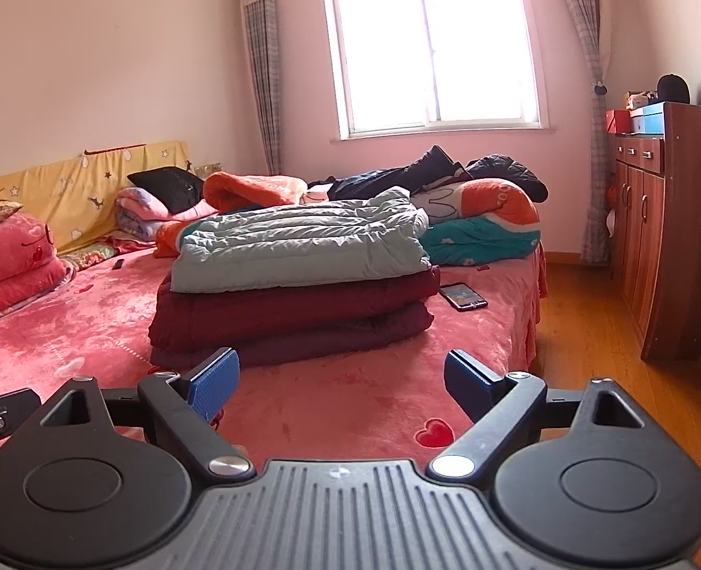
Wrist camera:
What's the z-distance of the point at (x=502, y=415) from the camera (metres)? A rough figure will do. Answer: 0.08 m.
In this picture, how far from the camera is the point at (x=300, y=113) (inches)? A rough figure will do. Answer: 99 in.
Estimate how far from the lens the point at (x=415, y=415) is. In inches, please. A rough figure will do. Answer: 18 in.
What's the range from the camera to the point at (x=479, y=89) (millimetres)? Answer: 2035 mm.
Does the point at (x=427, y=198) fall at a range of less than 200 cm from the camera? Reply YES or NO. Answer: YES.
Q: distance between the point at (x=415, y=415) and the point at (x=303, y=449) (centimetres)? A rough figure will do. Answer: 15 cm.
